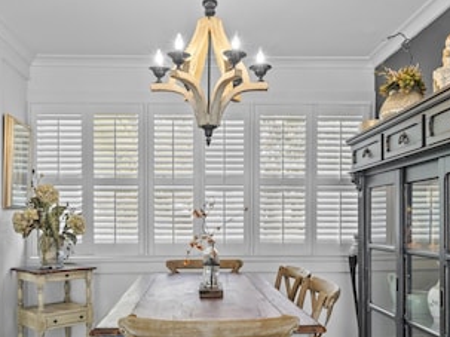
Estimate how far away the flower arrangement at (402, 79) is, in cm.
299.4
